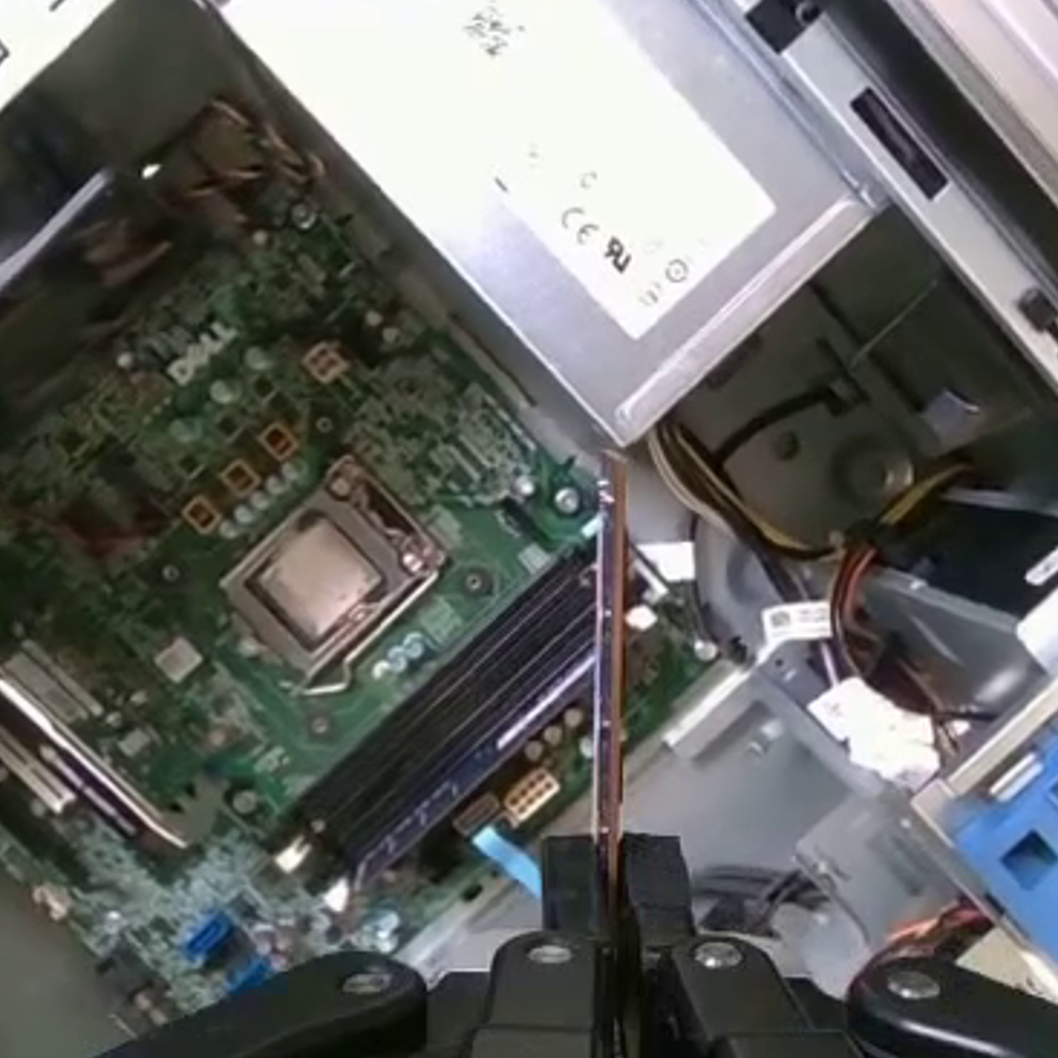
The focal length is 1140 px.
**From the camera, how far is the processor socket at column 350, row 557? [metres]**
approx. 0.39 m

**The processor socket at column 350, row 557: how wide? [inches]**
approx. 3 in

